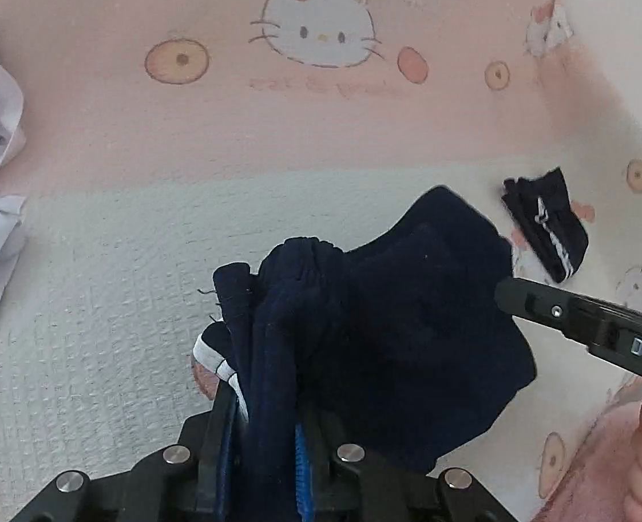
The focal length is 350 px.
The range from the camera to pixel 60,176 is 235 mm.
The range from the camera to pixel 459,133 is 490 mm.
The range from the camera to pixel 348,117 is 399 mm.
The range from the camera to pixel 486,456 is 240 mm.
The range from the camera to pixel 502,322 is 179 mm.
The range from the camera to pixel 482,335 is 173 mm.
